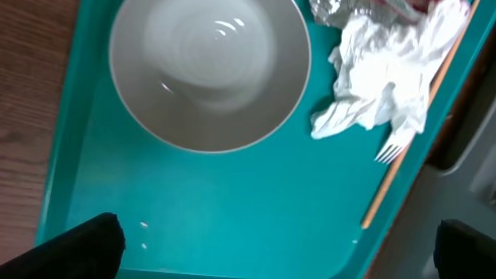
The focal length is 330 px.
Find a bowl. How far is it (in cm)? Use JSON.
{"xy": [210, 41], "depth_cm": 23.6}
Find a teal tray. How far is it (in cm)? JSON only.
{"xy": [239, 219], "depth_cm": 30.1}
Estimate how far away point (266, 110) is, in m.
0.244
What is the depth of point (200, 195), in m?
0.282
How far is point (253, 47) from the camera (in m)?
0.245
